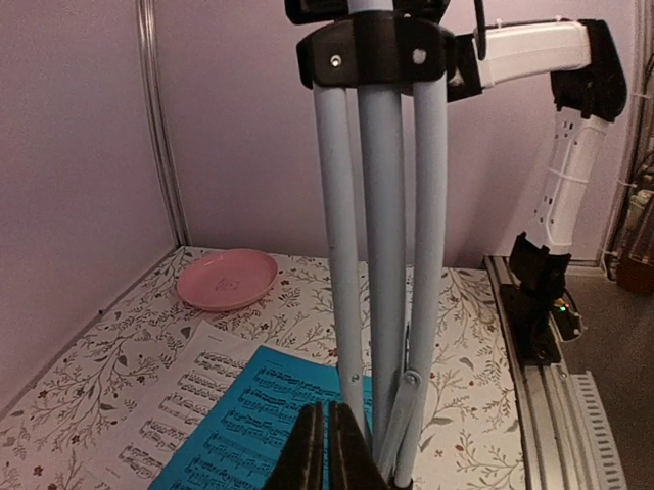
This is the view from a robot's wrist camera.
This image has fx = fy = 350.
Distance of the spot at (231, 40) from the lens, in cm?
61.1

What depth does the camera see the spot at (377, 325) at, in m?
0.163

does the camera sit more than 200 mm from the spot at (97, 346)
yes

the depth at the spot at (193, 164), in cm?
76.4

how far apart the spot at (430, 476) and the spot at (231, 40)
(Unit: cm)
78.7

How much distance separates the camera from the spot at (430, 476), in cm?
30.3

